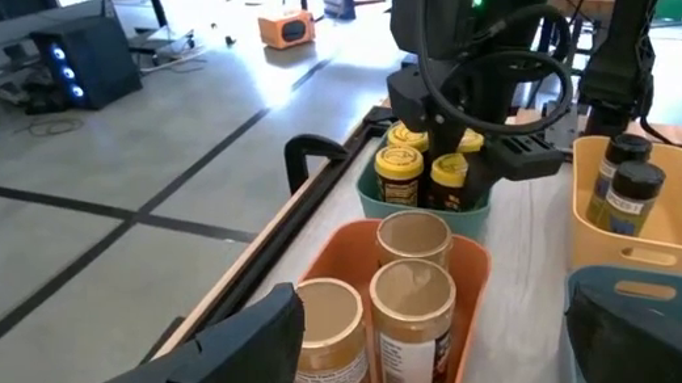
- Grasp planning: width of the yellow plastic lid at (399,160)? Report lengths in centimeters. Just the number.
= 4.8
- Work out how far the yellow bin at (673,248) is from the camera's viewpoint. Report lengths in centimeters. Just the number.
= 36.9
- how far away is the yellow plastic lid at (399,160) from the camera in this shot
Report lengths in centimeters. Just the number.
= 42.8
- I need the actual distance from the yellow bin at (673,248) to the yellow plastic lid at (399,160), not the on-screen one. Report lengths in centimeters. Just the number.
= 26.2
